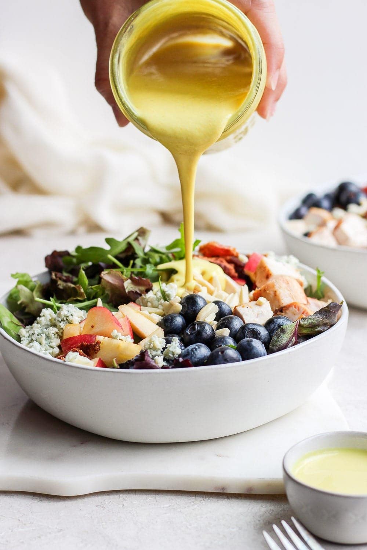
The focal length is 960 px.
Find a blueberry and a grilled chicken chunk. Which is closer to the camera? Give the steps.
Blueberry: at (223, 356), depth ≈ 48.7 cm
Grilled chicken chunk: at (281, 291), depth ≈ 56.1 cm
Compare the depths: 48.7 < 56.1
Closer to the camera: blueberry
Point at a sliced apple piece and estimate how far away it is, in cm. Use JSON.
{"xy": [116, 350], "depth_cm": 50.5}
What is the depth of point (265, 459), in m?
0.491
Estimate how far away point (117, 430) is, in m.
0.490
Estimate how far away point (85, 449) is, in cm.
50.1
